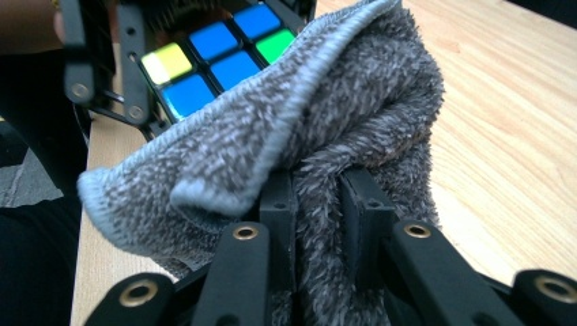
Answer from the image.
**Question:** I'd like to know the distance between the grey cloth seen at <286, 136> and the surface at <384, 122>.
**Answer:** 3.2 centimeters

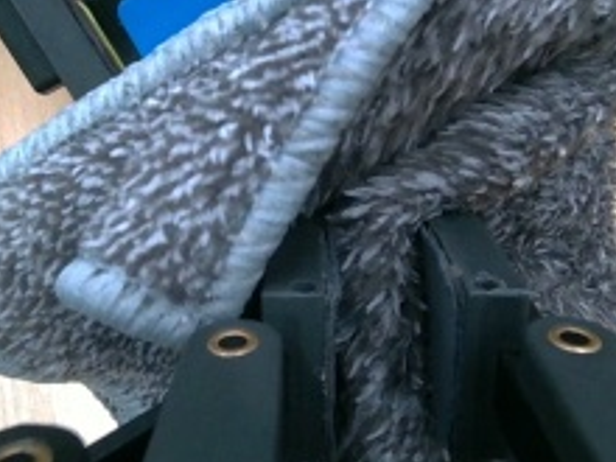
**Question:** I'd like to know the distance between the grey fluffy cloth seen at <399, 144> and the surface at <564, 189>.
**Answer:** 3.1 centimeters

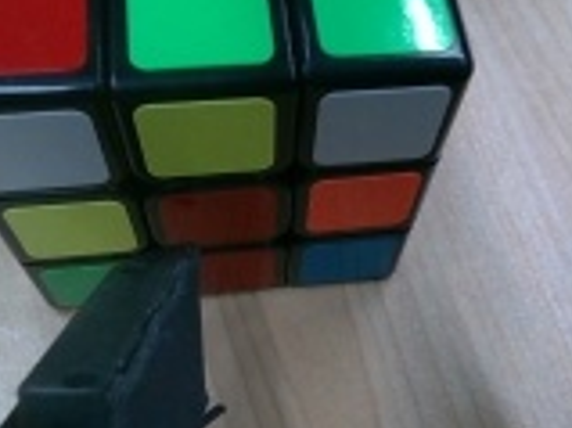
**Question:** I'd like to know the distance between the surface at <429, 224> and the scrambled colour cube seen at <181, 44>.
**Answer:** 7.0 centimeters

